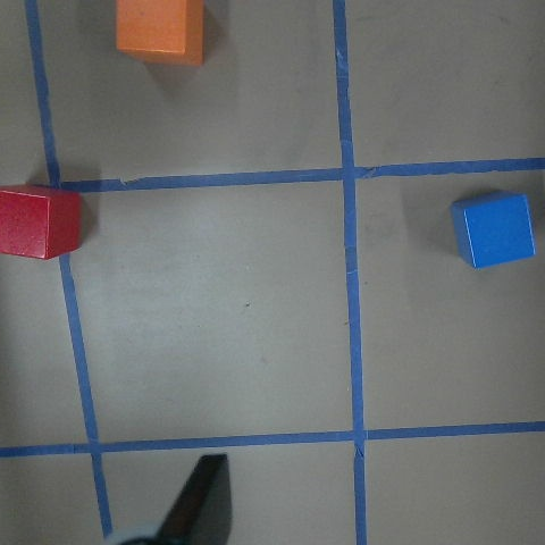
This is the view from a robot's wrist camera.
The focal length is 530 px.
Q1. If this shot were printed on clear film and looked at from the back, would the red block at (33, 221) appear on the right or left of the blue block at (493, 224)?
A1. Right

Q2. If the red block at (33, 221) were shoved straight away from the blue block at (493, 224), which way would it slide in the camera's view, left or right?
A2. Left

